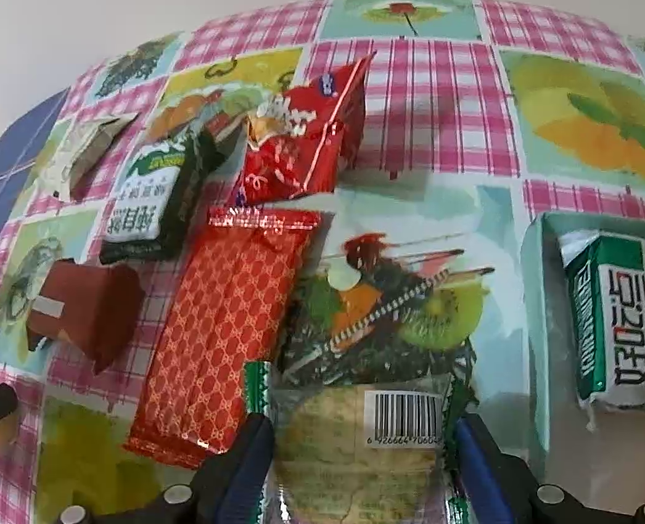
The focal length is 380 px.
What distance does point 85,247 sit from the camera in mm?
214

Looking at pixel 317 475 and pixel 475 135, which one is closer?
pixel 317 475

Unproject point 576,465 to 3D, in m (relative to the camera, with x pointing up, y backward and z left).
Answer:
(-0.069, -0.097, -0.089)

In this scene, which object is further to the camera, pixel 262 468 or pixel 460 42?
pixel 460 42

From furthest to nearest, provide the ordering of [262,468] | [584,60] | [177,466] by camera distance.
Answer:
[584,60] > [177,466] > [262,468]

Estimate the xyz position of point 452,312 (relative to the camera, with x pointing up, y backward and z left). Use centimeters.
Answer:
(-1.9, -14.1, -5.0)

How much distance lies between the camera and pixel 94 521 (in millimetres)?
57

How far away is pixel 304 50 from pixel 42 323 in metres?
0.237

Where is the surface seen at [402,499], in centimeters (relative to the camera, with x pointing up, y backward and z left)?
(-6.6, -8.9, -2.2)

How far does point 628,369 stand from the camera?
0.087 meters

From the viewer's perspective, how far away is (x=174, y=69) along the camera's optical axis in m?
0.279

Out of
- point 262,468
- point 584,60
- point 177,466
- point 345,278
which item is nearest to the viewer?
point 262,468

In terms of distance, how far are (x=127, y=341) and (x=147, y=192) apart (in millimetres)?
75

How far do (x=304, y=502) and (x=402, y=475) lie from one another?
0.097 ft

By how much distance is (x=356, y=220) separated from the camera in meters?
0.171

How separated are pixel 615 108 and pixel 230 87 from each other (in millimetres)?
253

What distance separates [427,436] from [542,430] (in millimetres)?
35

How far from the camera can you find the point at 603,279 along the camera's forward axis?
0.102 m

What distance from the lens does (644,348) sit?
89mm

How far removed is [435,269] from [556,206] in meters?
0.069

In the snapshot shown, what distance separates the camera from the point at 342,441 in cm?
9.9

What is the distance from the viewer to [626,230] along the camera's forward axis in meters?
0.110

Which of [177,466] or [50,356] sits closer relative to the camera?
[177,466]
